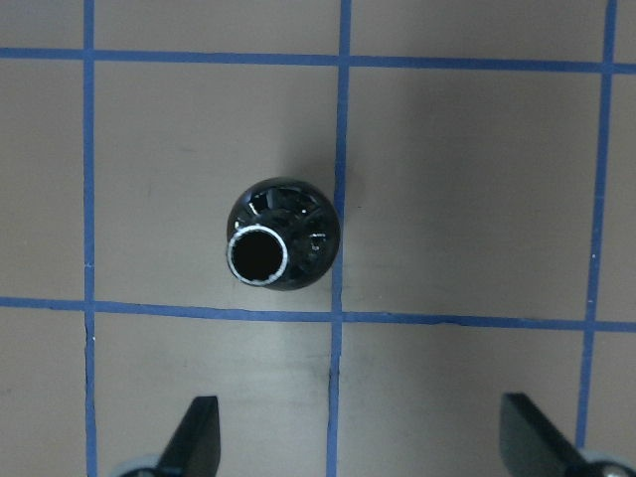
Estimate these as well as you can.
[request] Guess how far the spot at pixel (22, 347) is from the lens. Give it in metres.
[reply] approximately 0.455 m
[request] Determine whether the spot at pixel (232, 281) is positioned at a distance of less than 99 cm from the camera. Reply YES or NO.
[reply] YES
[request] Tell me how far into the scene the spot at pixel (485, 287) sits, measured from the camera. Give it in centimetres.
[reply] approximately 43.8 cm
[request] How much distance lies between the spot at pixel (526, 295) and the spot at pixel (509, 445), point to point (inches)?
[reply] approximately 12.9 in
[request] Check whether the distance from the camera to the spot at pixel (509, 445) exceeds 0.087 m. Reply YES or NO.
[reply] YES
